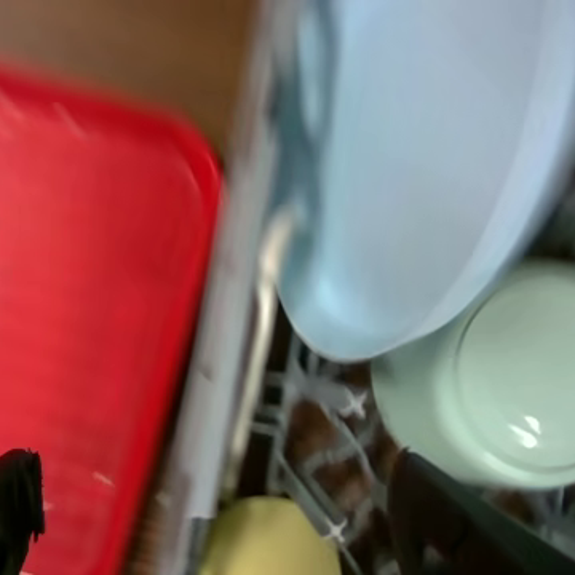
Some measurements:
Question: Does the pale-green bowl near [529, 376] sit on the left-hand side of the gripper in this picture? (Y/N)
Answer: N

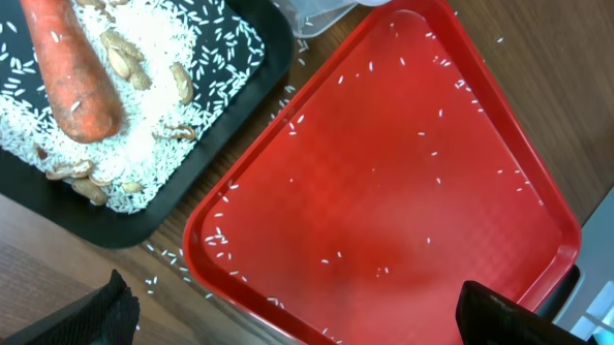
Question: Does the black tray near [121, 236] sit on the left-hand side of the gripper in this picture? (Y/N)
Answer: Y

